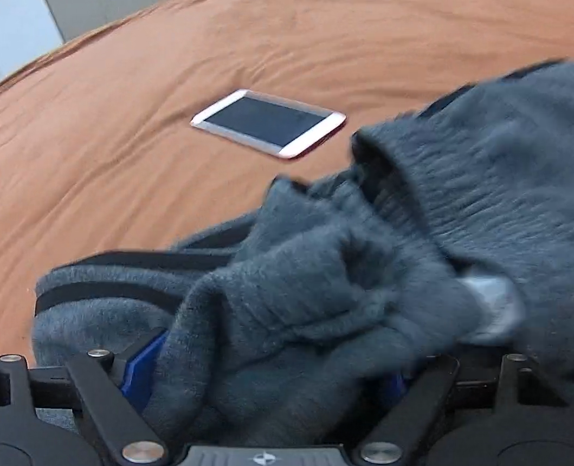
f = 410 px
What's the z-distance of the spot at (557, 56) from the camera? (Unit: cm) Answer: 33.8 centimeters
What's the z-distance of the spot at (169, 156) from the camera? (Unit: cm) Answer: 33.4 centimeters
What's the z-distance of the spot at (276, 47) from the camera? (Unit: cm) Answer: 48.2 centimeters
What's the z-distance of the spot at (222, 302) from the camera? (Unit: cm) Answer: 10.6 centimeters
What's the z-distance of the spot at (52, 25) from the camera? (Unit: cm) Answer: 260.6 centimeters
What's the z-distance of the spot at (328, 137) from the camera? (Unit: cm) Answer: 30.3 centimeters
